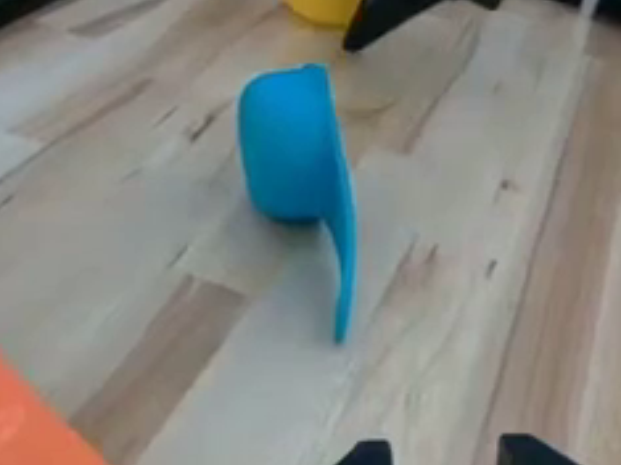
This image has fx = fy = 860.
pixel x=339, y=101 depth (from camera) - 50 centimeters.
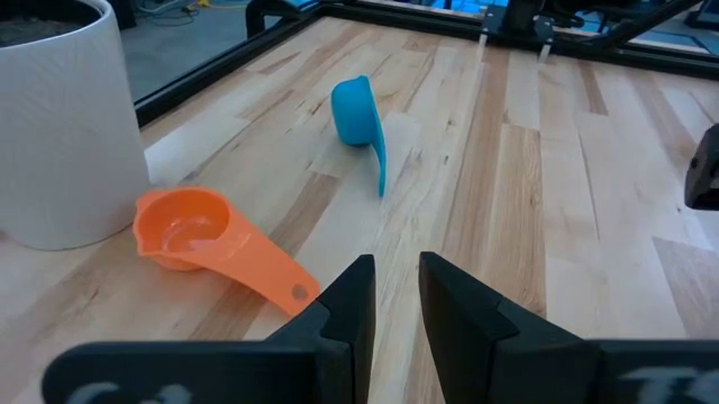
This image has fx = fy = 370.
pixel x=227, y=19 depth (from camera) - 330 centimeters.
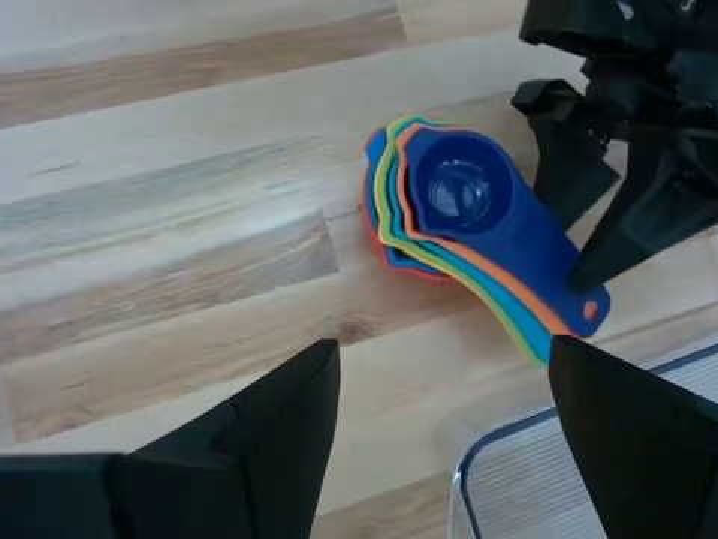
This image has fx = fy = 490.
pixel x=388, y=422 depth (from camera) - 28 centimeters.
